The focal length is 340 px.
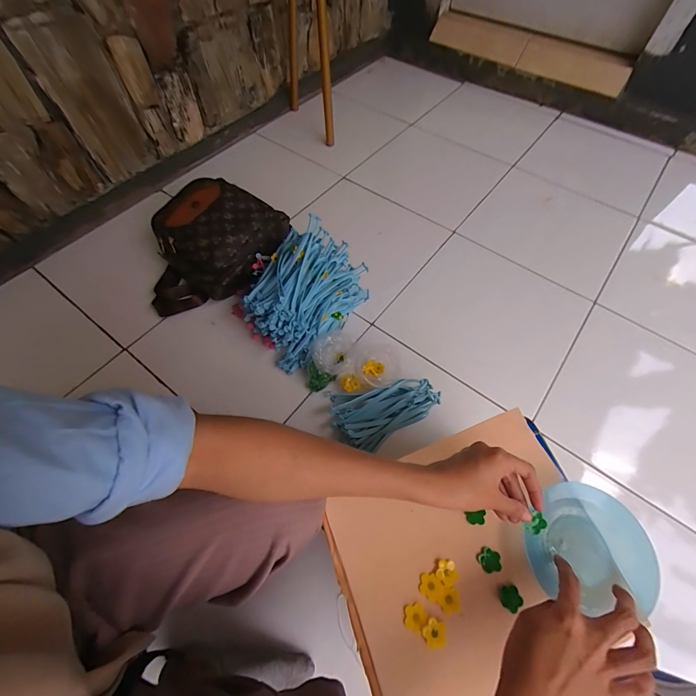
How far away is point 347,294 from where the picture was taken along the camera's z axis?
0.729 m

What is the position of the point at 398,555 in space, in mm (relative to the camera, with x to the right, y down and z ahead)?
(55, 229, 377)

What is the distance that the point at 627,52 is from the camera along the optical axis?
3.750 feet

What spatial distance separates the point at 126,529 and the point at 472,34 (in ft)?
5.828

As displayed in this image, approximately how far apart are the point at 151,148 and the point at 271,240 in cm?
49.1

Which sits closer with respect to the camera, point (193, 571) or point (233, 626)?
point (193, 571)

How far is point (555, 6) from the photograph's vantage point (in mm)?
1161

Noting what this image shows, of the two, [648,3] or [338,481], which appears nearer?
[338,481]

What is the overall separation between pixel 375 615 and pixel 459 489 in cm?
16.5

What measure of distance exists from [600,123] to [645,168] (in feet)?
0.770

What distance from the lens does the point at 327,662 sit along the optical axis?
19.55 inches

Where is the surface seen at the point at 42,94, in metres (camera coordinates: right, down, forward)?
(-0.636, -0.528, 0.713)

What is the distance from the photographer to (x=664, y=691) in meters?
0.372

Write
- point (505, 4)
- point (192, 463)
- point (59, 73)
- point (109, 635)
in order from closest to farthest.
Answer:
point (192, 463)
point (109, 635)
point (59, 73)
point (505, 4)

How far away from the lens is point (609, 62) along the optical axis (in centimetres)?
115.5

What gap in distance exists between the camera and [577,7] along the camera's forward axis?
1.141 meters

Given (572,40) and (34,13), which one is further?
(572,40)

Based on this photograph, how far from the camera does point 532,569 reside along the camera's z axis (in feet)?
1.177

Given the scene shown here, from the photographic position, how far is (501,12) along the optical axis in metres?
1.224

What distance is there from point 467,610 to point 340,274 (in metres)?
0.576

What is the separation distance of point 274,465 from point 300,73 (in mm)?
1340

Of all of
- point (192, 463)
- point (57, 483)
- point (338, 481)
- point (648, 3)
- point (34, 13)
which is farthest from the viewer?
point (648, 3)

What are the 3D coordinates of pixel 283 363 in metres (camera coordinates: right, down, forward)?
(-0.136, 0.033, 0.724)
